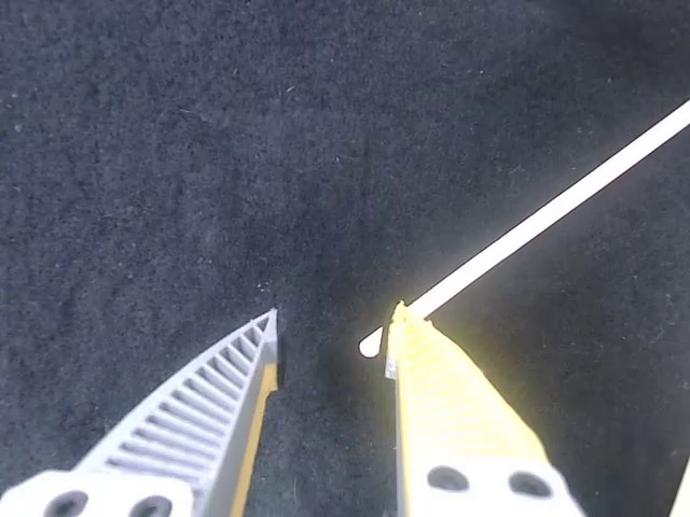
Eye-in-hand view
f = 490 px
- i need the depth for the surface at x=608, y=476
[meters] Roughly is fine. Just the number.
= 0.15
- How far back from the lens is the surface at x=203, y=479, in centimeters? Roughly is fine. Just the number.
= 8
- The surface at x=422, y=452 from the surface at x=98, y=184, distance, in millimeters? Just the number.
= 122
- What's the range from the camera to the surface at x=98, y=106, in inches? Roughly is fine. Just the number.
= 6
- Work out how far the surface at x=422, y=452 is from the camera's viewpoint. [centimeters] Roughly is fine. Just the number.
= 8
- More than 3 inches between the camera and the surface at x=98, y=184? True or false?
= true
